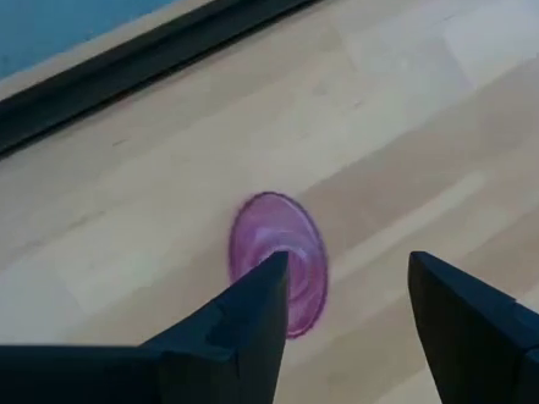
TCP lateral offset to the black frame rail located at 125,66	left 4.4 inches
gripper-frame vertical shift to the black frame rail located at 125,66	up 2.0 inches
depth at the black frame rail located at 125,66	8.4 inches
